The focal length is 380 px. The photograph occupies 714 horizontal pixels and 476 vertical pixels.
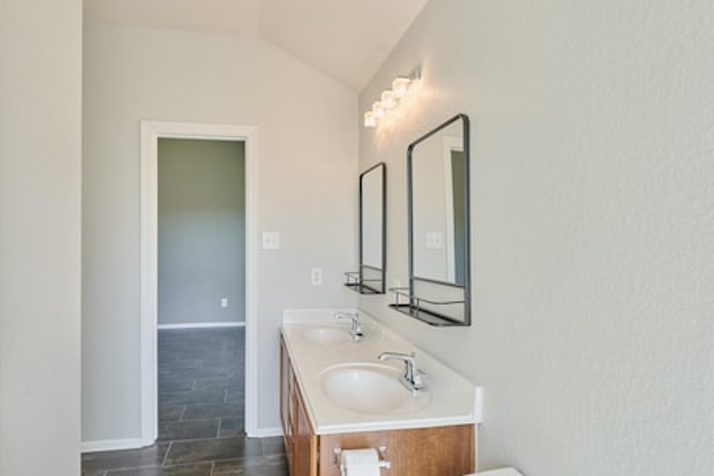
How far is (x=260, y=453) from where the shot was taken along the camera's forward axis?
2.35m

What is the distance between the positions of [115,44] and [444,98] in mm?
2186

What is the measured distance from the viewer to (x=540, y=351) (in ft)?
3.46

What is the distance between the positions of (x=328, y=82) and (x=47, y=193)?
1928 millimetres

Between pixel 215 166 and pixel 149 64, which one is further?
pixel 215 166

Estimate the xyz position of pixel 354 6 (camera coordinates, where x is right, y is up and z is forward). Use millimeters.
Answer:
(-26, 1170, 1928)

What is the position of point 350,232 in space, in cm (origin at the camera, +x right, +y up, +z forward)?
(-7, 4, 273)

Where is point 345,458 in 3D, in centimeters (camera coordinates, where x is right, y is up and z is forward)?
(-4, -67, 116)

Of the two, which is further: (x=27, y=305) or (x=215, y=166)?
(x=215, y=166)

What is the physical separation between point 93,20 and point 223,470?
2.90 m

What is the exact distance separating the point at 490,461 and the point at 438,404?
22 cm

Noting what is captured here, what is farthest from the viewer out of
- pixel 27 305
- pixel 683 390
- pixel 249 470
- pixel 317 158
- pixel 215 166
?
pixel 215 166

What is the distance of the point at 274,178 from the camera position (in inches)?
101

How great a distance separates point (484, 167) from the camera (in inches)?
51.3

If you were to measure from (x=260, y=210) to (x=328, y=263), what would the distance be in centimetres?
61

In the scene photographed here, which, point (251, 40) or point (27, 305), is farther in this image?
point (251, 40)

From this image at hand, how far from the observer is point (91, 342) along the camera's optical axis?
7.39 ft

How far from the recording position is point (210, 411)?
2864 millimetres

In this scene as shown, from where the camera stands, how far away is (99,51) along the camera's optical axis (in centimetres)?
229

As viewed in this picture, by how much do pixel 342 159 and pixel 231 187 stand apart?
351 centimetres

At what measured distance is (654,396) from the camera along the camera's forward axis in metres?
0.77

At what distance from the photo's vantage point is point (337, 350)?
2.01m

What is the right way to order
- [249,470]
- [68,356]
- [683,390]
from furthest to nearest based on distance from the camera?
[249,470] → [68,356] → [683,390]
